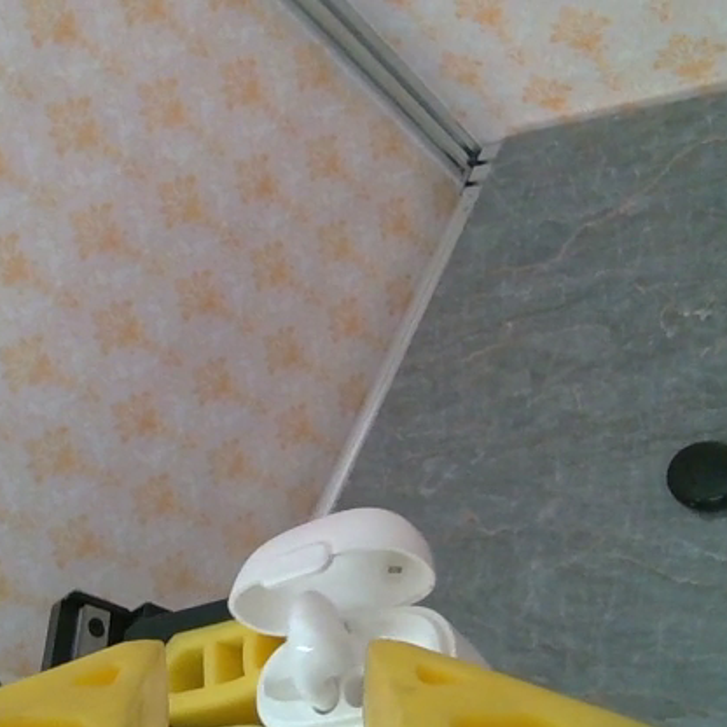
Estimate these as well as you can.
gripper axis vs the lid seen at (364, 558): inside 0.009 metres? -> no
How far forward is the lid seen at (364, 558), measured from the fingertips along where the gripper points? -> 0.036 metres
